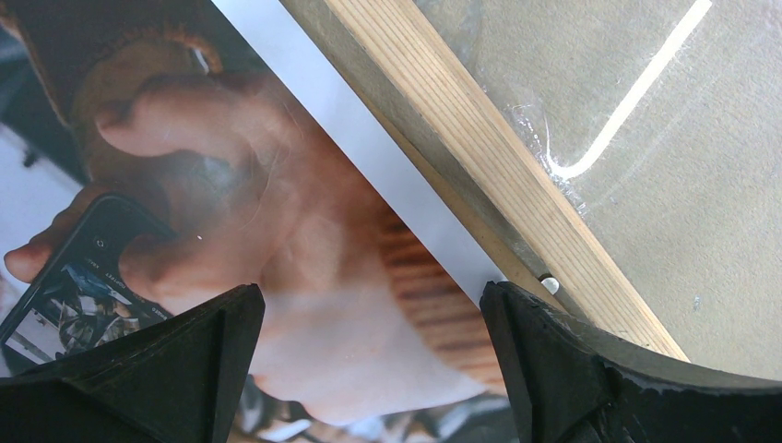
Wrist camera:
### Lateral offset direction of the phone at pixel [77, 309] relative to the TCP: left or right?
left

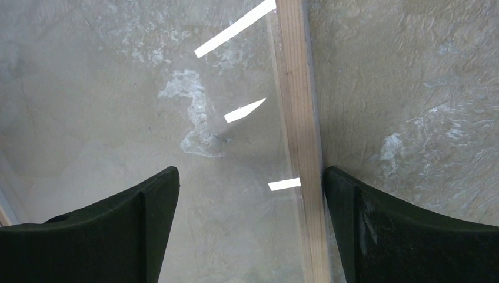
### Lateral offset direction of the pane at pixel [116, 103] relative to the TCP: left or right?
left

